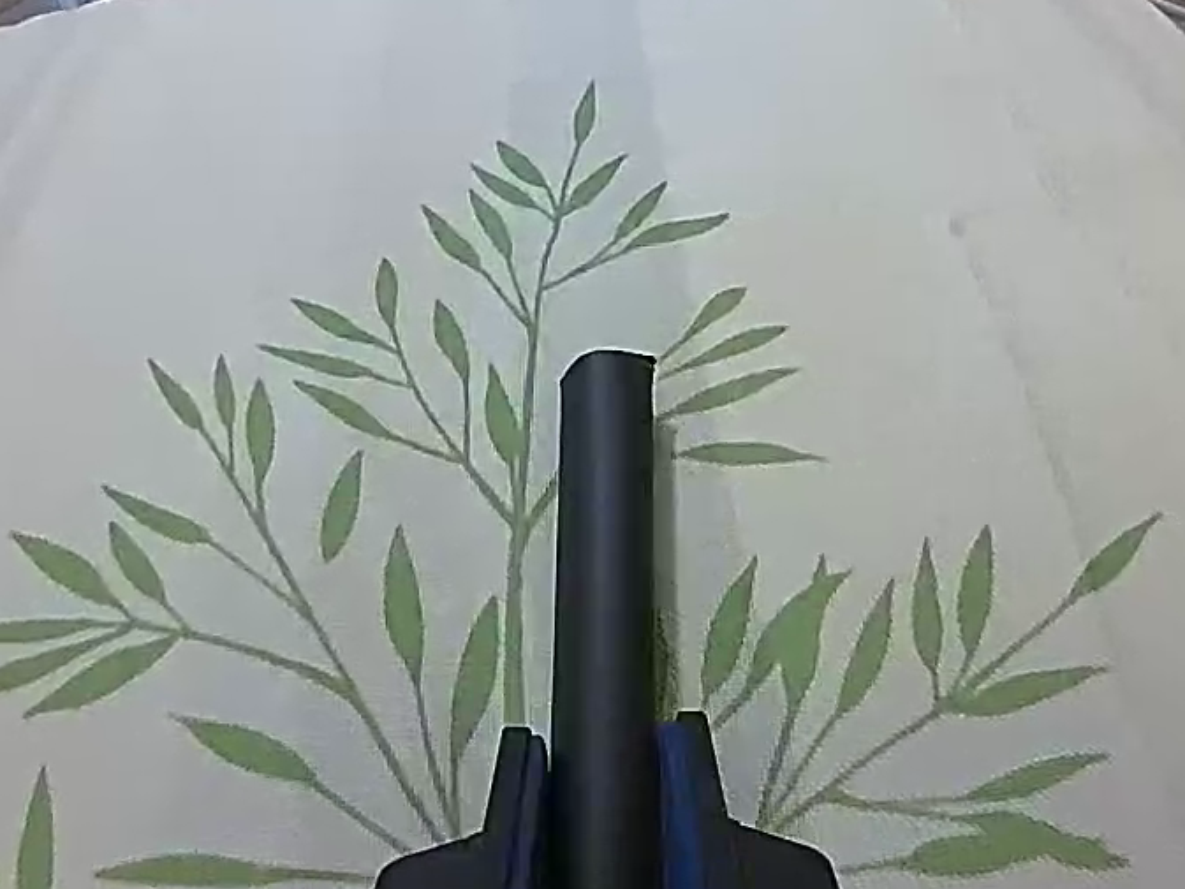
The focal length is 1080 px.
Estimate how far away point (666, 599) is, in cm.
14.5
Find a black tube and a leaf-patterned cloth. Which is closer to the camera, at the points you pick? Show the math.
Black tube: pixel (601, 581), depth ≈ 13.8 cm
Leaf-patterned cloth: pixel (939, 227), depth ≈ 19.5 cm
Compare the depths: 13.8 < 19.5
Closer to the camera: black tube
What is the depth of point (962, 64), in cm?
23.7
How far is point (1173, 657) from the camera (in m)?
0.135
